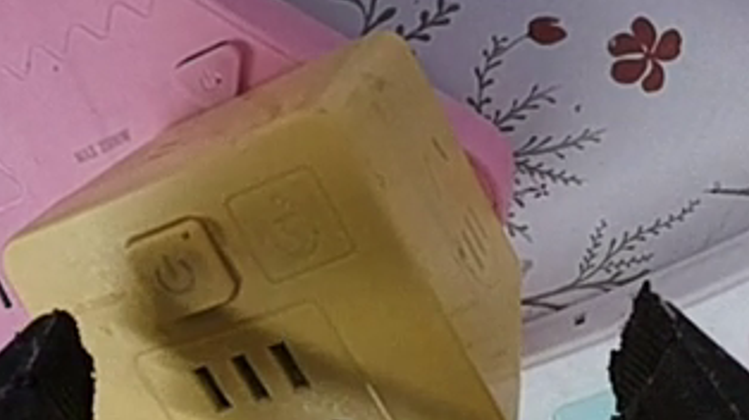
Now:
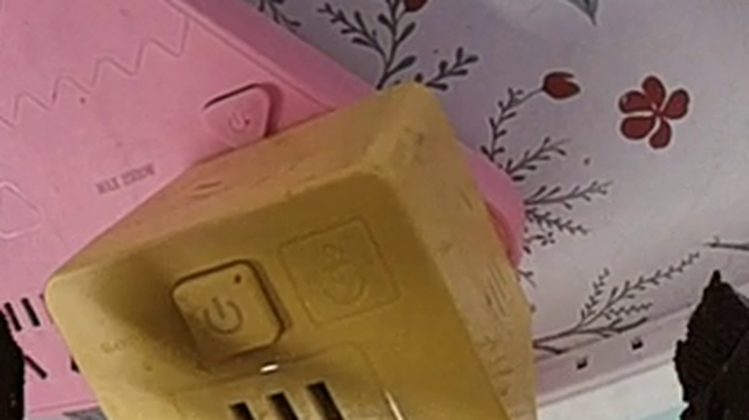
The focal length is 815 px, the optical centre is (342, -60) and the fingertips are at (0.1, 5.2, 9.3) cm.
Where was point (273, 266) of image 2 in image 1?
[222, 220]
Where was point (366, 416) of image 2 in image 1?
[330, 378]
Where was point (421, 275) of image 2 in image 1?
[375, 225]
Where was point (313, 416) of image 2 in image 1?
[277, 379]
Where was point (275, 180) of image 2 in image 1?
[227, 133]
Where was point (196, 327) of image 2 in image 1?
[150, 288]
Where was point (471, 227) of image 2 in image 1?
[445, 179]
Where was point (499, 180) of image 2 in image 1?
[484, 130]
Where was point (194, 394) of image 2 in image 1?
[155, 359]
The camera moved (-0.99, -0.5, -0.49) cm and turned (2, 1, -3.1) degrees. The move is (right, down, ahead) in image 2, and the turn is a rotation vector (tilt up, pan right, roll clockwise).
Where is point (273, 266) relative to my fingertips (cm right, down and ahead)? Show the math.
Match in image 1: (222, 220)
Lens distortion: significant, but it mostly cancels in the depth
Corrected for the turn = (222, 220) rotated by (-2, -1, 3.1) degrees = (190, 246)
Shift in x = 190 − 273 = -83 px
Pixels from centre = 190 − 342 = -152 px
Depth = (focal length × move right − pixels from centre × move ahead) ÷ shift = (815 × (-0.99) − (-152) × (-0.49)) ÷ (-83) = (-806.85 − 74.48) ÷ (-83) = -881.33 ÷ (-83) = 10.6 cm
Right of the camera ≈ -1.0 cm
Down from the camera ≈ 4.5 cm
From the fingertips = (right, down, depth) − fingertips = (-1.0, 4.5, 10.6) − (0.1, 5.2, 9.3) = (-1.1, -0.7, 1.3) cm
Would closing now pinch that exact spot? maybe
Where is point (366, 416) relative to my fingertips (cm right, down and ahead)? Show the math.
Match in image 1: (330, 378)
Lens distortion: too large to triangulate
Depth ≈ 10.1 cm
Right of the camera ≈ 0.3 cm
Down from the camera ≈ 6.7 cm
From the fingertips = (right, down, depth) − fingertips = (0.3, 6.7, 10.1) − (0.1, 5.2, 9.3) = (0.2, 1.5, 0.8) cm
Would closing now pinch that exact spot? maybe
